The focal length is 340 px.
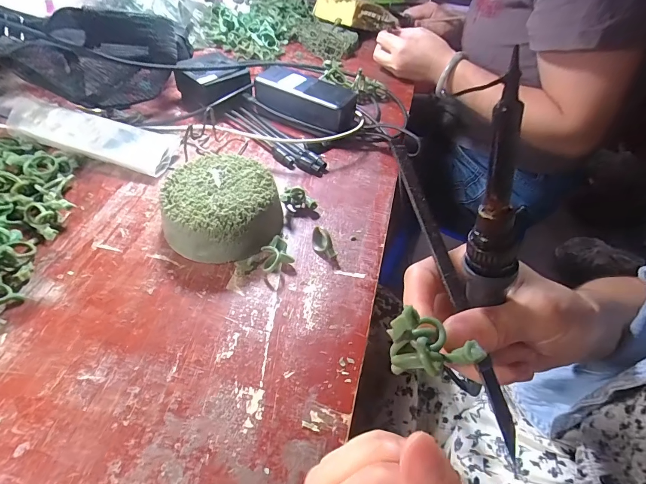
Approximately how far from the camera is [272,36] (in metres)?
0.578

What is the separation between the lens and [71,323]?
0.261m

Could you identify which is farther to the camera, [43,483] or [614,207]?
[614,207]

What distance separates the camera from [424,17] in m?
0.616

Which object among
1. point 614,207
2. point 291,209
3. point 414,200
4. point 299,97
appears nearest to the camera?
point 414,200

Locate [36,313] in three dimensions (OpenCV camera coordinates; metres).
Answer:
(-0.221, 0.055, 0.264)

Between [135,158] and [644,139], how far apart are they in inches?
75.06

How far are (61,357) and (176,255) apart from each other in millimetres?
110

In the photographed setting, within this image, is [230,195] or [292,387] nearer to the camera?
[292,387]

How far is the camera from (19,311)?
0.869ft

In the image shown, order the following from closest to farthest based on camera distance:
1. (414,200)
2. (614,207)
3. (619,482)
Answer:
(414,200) < (619,482) < (614,207)

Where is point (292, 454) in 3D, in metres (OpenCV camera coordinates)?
(-0.019, 0.134, 0.216)

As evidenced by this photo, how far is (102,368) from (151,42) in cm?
32.3

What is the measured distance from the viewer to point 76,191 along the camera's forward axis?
35.7 centimetres

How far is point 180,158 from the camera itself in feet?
1.304

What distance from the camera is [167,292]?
28.5cm

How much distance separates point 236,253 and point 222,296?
41 millimetres

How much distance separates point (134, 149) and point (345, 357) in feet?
1.030

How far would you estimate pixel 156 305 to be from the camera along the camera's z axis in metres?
0.277

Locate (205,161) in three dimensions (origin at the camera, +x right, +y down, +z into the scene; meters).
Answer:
(-0.114, -0.078, 0.331)

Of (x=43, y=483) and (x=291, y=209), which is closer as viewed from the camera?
(x=43, y=483)

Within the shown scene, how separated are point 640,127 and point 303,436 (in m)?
1.860

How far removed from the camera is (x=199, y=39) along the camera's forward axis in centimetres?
59.2
